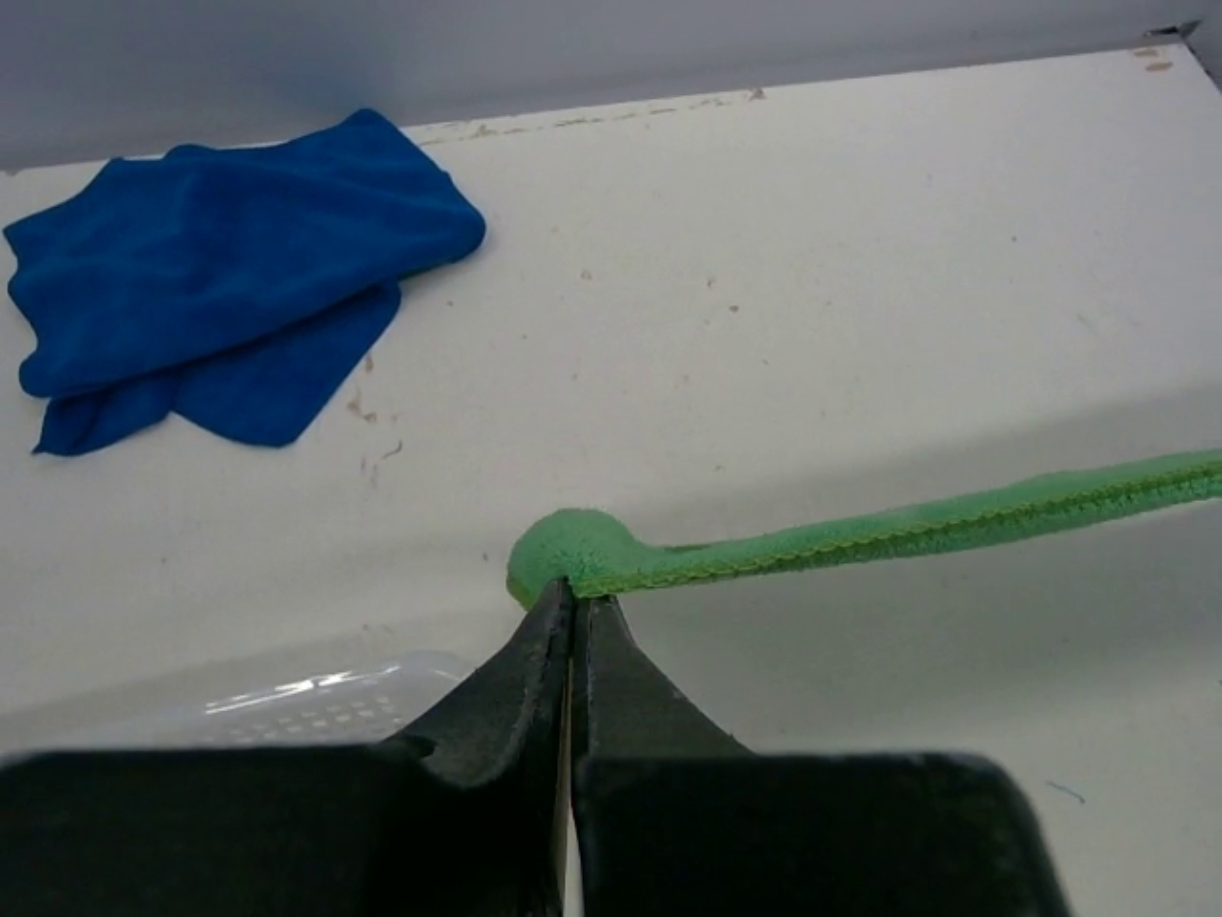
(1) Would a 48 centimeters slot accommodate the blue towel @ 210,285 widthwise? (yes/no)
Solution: Yes.
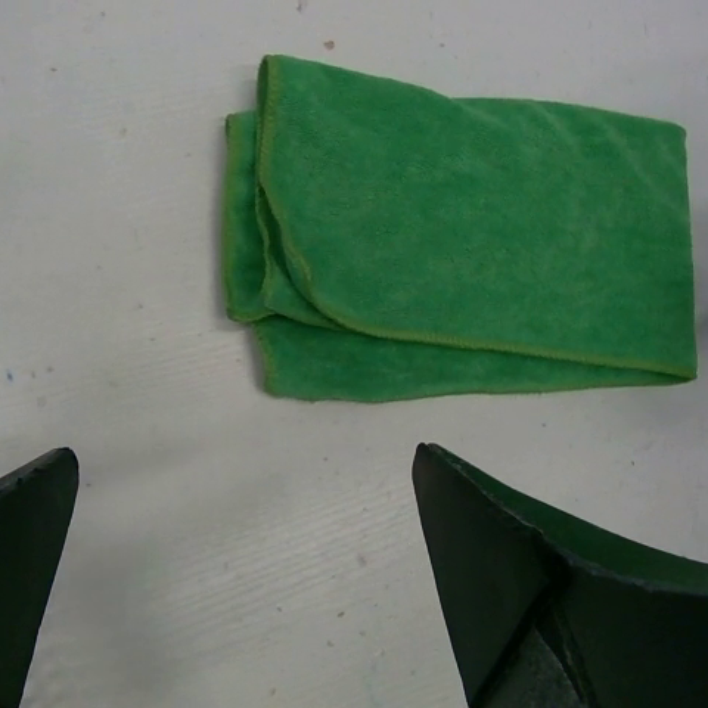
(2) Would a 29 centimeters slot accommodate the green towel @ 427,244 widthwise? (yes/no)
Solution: Yes.
